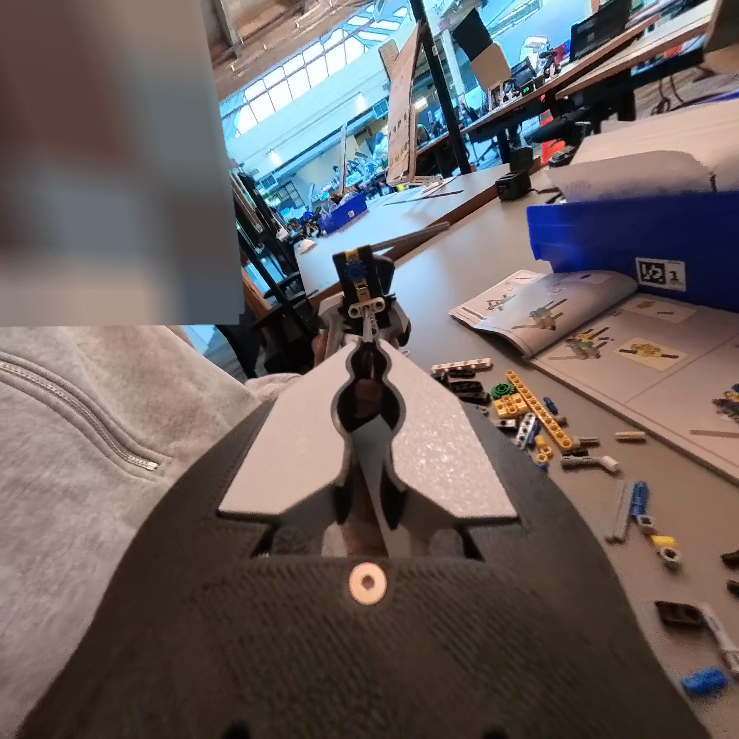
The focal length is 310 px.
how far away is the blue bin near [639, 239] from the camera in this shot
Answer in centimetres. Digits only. 27.3
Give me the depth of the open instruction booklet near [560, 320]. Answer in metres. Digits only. 0.310
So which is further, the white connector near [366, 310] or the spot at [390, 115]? spot at [390, 115]
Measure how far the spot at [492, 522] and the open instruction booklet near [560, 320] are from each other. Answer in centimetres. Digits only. 30.8
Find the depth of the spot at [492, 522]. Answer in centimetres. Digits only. 6.3
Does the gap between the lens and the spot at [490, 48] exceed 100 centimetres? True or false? True.
